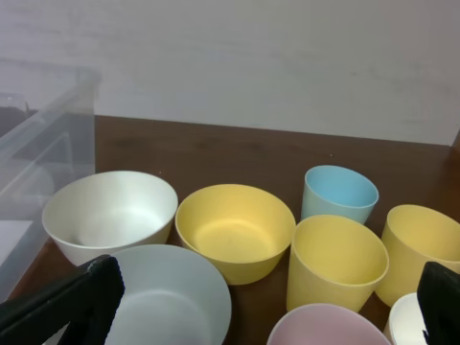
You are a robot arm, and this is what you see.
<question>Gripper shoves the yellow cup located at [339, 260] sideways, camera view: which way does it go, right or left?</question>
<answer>right</answer>
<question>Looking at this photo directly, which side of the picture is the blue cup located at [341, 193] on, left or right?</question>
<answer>right</answer>
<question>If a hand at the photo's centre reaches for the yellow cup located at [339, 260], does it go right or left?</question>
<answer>right</answer>
